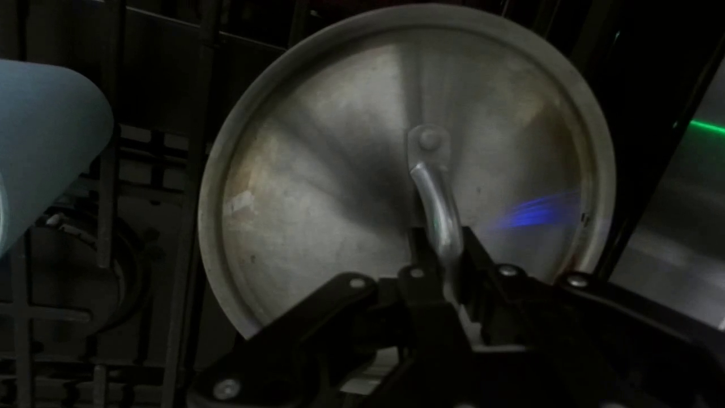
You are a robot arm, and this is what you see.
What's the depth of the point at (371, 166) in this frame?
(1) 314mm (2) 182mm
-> (2) 182mm
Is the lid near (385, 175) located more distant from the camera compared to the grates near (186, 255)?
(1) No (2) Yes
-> (1) No
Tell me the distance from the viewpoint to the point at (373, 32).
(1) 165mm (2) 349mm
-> (1) 165mm
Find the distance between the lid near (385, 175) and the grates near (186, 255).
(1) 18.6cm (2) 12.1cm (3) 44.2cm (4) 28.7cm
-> (1) 18.6cm
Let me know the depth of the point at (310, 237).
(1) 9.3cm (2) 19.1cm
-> (2) 19.1cm
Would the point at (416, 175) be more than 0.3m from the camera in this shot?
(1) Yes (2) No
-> (2) No
